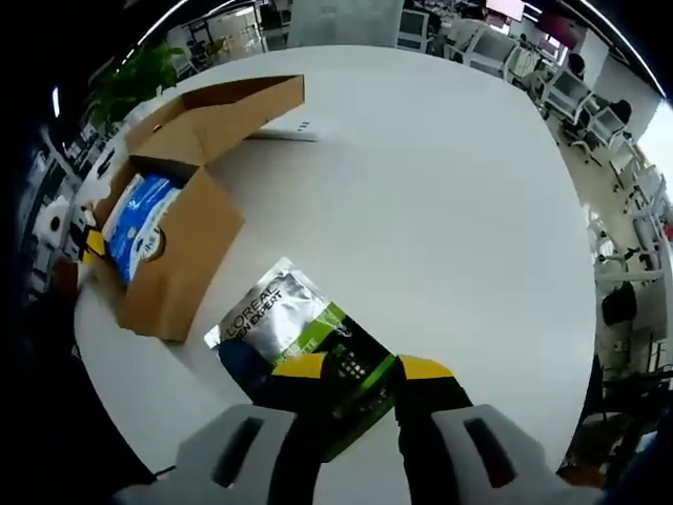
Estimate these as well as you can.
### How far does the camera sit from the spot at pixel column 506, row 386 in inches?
5.7 inches

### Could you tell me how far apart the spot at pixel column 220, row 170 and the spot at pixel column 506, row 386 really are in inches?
17.2 inches

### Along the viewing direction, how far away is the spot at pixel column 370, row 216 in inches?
8.7 inches

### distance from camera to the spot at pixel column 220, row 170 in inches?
10.4 inches

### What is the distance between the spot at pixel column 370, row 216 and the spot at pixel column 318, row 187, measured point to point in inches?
2.7 inches

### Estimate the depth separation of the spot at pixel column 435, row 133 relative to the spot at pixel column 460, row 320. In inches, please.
3.8 inches

